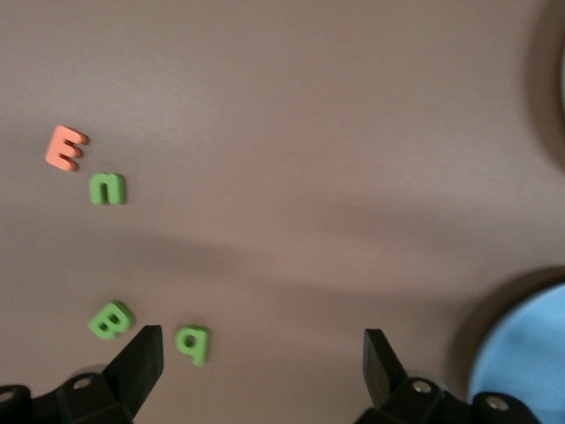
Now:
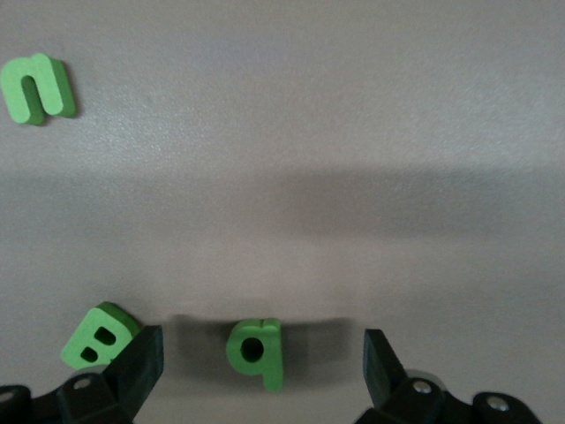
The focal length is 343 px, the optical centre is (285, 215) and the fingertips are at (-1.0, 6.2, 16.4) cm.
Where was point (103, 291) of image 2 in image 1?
[116, 294]
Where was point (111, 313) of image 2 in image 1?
[119, 306]
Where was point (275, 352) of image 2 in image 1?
[202, 345]
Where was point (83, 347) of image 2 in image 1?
[101, 322]
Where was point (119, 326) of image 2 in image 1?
[122, 315]
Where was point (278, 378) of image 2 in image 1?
[201, 358]
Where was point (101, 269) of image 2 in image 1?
[118, 282]
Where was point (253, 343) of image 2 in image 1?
[191, 338]
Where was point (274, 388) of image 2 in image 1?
[198, 363]
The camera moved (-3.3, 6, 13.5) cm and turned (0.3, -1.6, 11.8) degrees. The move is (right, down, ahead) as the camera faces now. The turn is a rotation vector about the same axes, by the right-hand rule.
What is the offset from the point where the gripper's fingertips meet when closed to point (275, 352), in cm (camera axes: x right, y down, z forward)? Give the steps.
Same point in image 1: (202, 345)
Lens distortion: small
Corrected for the turn = (202, 345) rotated by (-0.3, 1.6, -11.8) degrees = (240, 360)
Disparity in x = 240 - 275 = -35 px
Pixels from centre = 240 - 285 = -45 px
Depth = (focal length · move right - pixels from centre · move ahead) / disparity = (343 · (-3.3) - (-45) · 13.5) / (-35) = (-1131.9 - (-607.5)) / (-35) = -524.4 / (-35) = 15.0 cm
Right of the camera = (x - centre x) · depth / focal length = (275 - 285) · 15.0 / 343 = -0.4 cm
Down from the camera = (y - centre y) · depth / focal length = (352 - 215) · 15.0 / 343 = 6.0 cm
Offset = (right, down, depth) - fingertips = (-0.4, 6.0, 15.0) - (-1.0, 6.2, 16.4) = (0.6, -0.2, -1.4) cm
If I closed now, would that point be between the fingertips? yes
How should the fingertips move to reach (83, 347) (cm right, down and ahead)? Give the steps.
Same point in image 1: (101, 322)
Lens distortion: small
Corrected for the turn = (101, 322) rotated by (-0.3, 1.6, -11.8) degrees = (138, 357)
Disparity in x = 138 - 83 = 55 px
Pixels from centre = 138 - 285 = -147 px
Depth = (focal length · move right - pixels from centre · move ahead) / disparity = (343 · (-3.3) - (-147) · 13.5) / 55 = (-1131.9 - (-1984.5)) / 55 = 852.6 / 55 = 15.5 cm
Right of the camera = (x - centre x) · depth / focal length = (83 - 285) · 15.5 / 343 = -9.1 cm
Down from the camera = (y - centre y) · depth / focal length = (347 - 215) · 15.5 / 343 = 6.0 cm
Offset = (right, down, depth) - fingertips = (-9.1, 6.0, 15.5) - (-1.0, 6.2, 16.4) = (-8.1, -0.2, -0.9) cm
If I closed now, would that point be between the fingertips? no
